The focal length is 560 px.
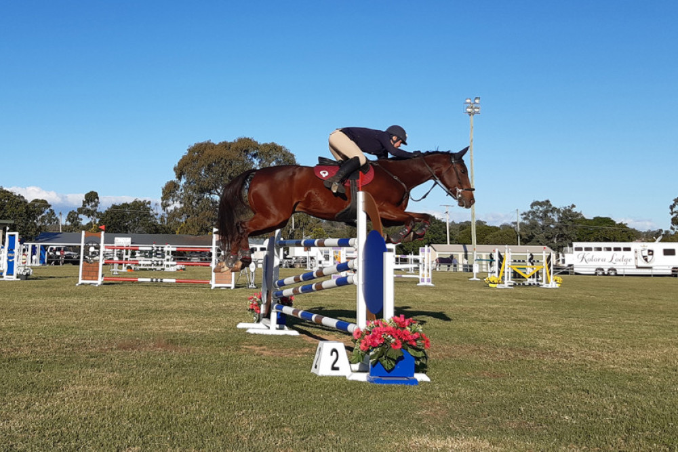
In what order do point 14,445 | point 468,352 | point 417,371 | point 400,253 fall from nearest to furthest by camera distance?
1. point 14,445
2. point 417,371
3. point 468,352
4. point 400,253

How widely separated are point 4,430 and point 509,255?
21.2 m

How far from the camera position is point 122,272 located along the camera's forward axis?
95.8 ft

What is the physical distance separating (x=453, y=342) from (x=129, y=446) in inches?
175

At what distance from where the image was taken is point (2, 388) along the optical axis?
3.75 metres

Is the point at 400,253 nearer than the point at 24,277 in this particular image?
No

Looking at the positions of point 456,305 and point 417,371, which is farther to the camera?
point 456,305

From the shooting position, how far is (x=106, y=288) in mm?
15289

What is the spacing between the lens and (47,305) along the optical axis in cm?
977

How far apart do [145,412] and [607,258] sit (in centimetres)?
4646

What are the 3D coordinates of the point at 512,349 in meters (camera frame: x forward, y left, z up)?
(6.09, -1.88, -1.34)

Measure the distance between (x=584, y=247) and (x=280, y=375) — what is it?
151ft

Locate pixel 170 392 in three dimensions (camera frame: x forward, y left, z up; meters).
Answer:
(3.76, 1.13, -1.12)

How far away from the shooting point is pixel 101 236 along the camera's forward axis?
16344 millimetres

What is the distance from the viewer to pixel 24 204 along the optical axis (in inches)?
2216

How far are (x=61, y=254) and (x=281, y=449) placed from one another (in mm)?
48722

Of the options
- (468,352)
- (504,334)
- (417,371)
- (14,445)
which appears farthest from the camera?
(504,334)

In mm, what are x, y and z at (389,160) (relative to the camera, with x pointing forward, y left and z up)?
(6711, -605, 779)

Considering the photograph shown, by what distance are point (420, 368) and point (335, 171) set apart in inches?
101

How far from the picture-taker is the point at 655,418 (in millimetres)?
3424

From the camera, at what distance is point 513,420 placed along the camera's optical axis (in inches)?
131

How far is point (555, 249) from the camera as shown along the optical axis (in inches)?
2869

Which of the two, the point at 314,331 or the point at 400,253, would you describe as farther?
the point at 400,253
